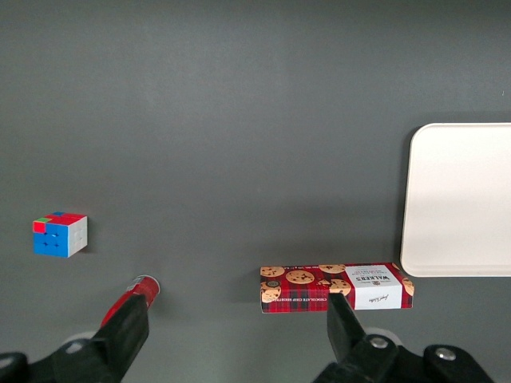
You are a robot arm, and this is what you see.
Operator: my fingertips and the red cookie box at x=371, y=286, less than 20 cm apart?
Robot: Nope
